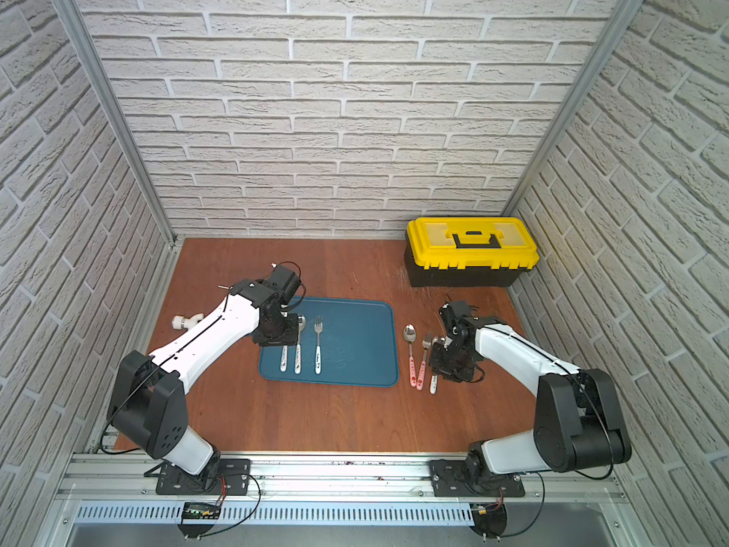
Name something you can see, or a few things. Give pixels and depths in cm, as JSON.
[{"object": "white handle fork black print", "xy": [318, 326], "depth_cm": 99.7}, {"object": "teal plastic tray", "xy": [358, 337], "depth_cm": 97.8}, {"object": "aluminium front rail frame", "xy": [281, 492], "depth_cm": 74.5}, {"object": "yellow and black toolbox", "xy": [439, 252], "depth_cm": 97.7}]
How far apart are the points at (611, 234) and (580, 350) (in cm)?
29.8
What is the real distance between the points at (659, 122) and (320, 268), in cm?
86.5
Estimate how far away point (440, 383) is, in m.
0.897
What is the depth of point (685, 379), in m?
0.610
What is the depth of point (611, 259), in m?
0.764
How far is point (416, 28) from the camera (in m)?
0.761
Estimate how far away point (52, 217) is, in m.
0.696
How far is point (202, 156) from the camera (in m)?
1.016
